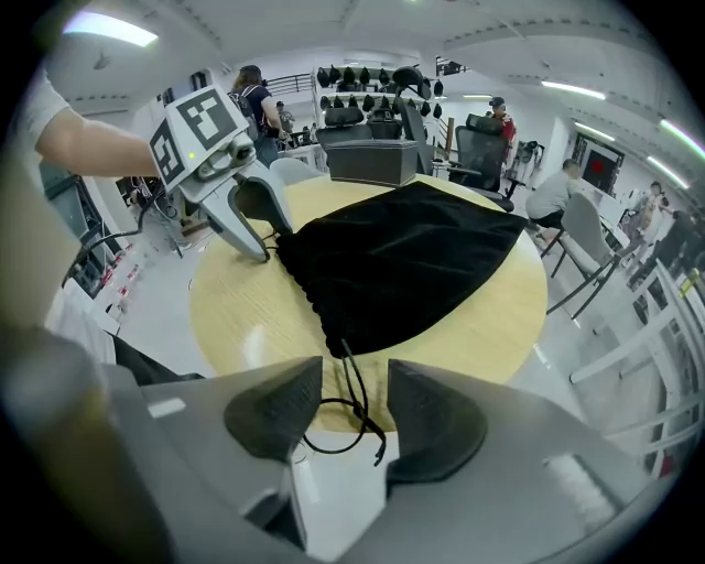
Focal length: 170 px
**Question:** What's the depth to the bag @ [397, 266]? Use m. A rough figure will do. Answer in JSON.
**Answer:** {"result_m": 0.15}

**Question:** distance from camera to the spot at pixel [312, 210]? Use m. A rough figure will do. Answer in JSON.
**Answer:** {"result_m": 0.30}

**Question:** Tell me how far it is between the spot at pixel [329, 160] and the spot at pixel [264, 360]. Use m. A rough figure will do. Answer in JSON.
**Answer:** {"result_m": 0.46}

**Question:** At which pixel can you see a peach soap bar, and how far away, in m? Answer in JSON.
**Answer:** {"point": null, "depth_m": null}

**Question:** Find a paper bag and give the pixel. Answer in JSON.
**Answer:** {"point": null}

